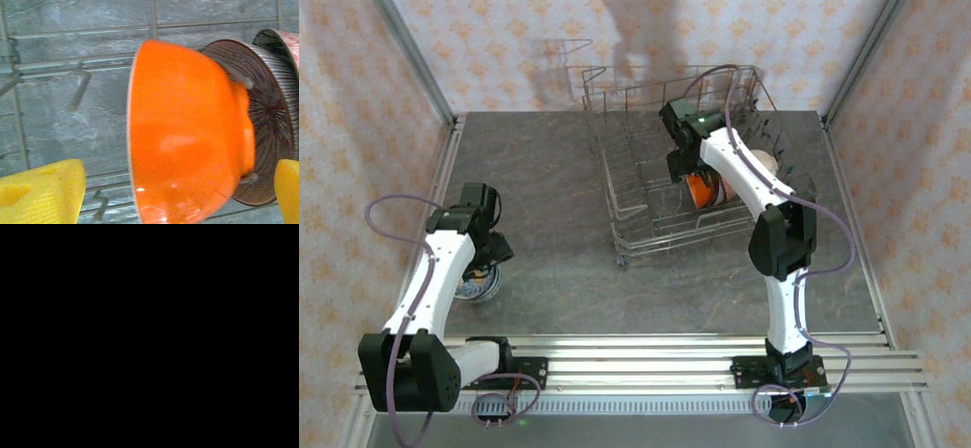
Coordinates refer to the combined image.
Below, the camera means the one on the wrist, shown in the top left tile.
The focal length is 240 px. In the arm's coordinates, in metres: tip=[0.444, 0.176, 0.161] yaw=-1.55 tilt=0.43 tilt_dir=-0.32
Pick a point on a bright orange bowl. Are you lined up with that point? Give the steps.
Bright orange bowl: at (184, 132)
Going straight down, the gripper lands at: (177, 162)
Error right in the picture ≈ 0.003 m
Error up in the picture ≈ 0.012 m
Picture right, in the arm's axes = (cos(yaw), sin(yaw)) = (cos(-1.55), sin(-1.55)) = (0.021, -1.000)
Picture up, in the arm's axes = (-sin(yaw), cos(yaw)) = (1.000, 0.021)
Move = error right × picture right + error up × picture up = 0.003 × (0.021, -1.000) + 0.012 × (1.000, 0.021) = (0.012, -0.003) m
Target = tip + move = (0.444, 0.176) + (0.012, -0.003) = (0.456, 0.173) m
Distance to move = √(0.012² + (-0.003)²) = 0.012 m
Lined up (within 0.02 m)? 0.012 < 0.02, so yes
